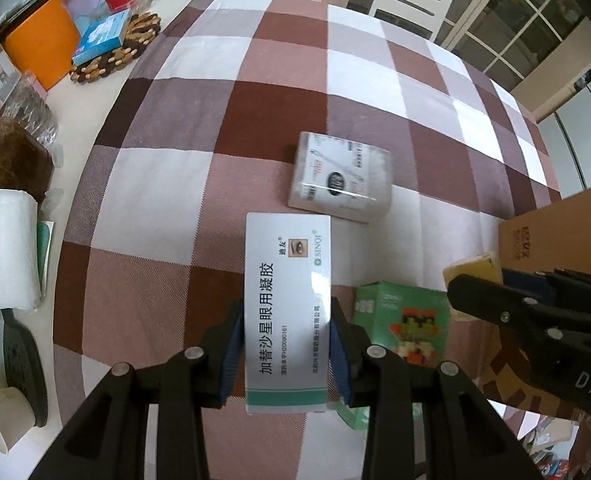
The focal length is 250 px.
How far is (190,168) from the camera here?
211 millimetres

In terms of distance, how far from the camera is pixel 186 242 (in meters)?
0.20

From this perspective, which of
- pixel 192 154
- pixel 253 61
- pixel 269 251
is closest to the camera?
pixel 269 251

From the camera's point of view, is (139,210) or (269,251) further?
(139,210)

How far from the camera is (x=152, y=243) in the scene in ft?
0.62

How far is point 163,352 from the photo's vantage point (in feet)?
0.57

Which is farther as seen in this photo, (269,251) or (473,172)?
(473,172)

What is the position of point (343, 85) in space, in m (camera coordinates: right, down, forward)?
(0.061, -0.190, 0.265)

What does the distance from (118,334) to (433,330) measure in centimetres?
26.4

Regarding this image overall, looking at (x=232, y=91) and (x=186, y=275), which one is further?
(x=232, y=91)

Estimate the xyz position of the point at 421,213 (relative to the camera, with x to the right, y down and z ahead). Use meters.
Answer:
(0.133, -0.028, 0.242)

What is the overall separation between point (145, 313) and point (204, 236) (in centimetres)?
8.4

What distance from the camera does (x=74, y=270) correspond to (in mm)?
169

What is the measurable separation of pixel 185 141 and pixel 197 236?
99mm

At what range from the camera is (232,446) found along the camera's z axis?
0.532 ft

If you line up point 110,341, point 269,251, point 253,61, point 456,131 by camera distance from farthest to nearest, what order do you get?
point 456,131 > point 253,61 > point 110,341 > point 269,251

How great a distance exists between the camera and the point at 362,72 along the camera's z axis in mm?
279

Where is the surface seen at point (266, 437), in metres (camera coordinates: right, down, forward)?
(-0.024, 0.173, 0.170)

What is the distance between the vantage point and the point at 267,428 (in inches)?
6.77

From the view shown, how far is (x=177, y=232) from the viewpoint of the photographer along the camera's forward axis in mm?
197

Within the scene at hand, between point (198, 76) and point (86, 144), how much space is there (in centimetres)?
15.5

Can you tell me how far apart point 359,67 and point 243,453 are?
46.7cm

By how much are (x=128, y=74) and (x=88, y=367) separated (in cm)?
35.5
